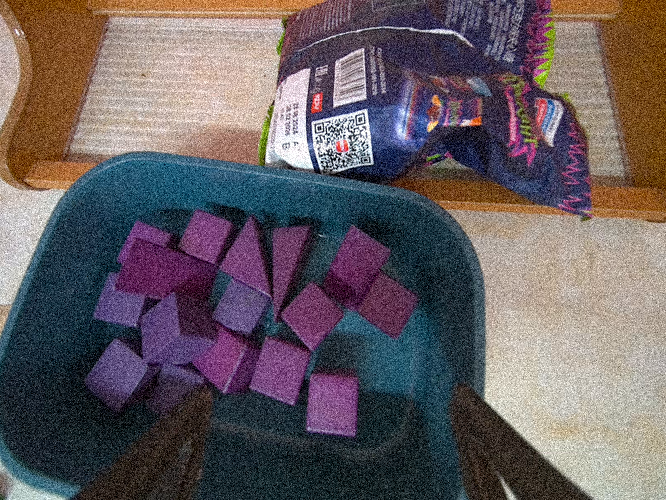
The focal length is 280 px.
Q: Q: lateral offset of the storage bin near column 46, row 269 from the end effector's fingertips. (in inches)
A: Something like 6.4 inches to the left.
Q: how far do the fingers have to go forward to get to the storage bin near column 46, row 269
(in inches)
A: Roughly 2.9 inches ahead of the tips.
